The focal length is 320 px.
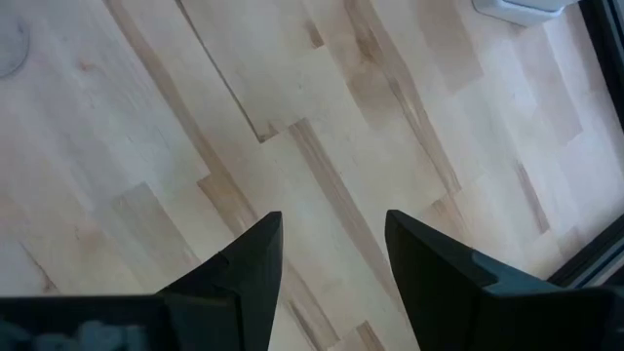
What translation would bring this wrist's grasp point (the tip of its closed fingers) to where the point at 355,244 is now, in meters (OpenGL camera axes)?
(0.028, -0.041, -0.169)

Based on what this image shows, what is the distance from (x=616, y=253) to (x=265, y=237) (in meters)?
0.435

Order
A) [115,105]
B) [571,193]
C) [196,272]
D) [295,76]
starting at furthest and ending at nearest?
[571,193]
[295,76]
[115,105]
[196,272]

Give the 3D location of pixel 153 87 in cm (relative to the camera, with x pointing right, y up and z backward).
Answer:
(-11.4, 6.5, -22.9)

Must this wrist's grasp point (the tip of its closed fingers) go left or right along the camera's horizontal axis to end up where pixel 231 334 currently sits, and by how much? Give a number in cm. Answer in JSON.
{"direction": "left", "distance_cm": 2.4}

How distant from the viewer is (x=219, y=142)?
243 mm

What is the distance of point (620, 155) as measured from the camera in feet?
1.162

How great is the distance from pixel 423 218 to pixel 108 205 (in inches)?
10.23

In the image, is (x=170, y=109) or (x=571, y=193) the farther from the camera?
(x=571, y=193)

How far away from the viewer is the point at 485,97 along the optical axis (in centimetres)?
30.4

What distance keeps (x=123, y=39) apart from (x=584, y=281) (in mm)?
482

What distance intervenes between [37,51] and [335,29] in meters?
0.213

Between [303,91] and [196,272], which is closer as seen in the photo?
[196,272]

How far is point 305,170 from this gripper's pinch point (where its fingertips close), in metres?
0.156

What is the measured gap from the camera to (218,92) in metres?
0.241

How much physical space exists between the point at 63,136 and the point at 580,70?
1.573 ft

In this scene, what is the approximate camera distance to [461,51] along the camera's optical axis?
29.4 centimetres

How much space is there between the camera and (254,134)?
9.83 inches

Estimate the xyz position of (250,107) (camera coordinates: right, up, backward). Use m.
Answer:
(-0.047, 0.053, -0.248)

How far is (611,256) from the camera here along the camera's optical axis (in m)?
0.339

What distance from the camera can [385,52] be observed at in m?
0.275

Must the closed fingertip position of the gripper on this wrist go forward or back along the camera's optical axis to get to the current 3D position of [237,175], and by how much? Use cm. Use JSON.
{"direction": "forward", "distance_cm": 13.9}

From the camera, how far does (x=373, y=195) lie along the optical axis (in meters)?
0.279

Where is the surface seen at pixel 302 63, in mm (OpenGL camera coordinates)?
(-7, 91, -256)

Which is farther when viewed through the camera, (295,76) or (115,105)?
(295,76)

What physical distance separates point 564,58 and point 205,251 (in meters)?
0.398

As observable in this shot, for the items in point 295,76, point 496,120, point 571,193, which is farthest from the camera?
point 571,193
